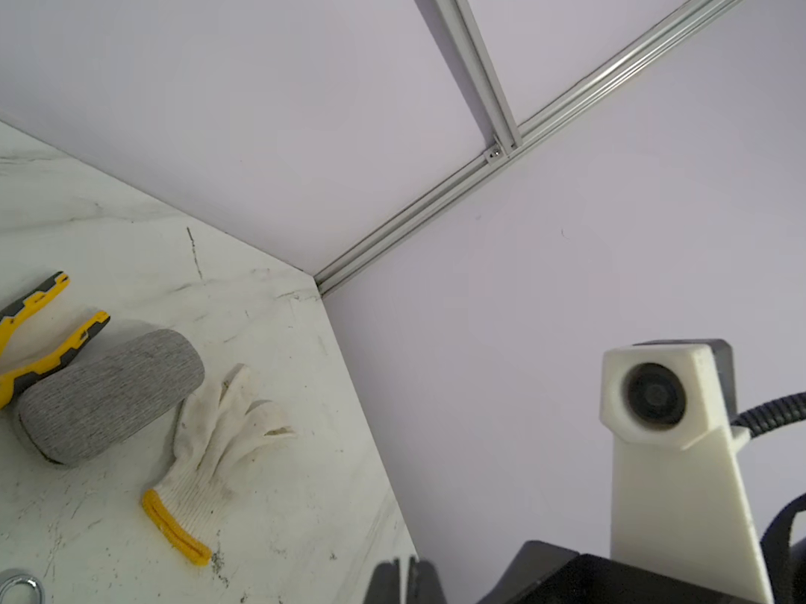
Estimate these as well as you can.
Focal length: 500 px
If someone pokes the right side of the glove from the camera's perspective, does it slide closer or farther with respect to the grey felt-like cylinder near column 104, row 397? Closer.
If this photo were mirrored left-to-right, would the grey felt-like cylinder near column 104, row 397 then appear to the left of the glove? No.
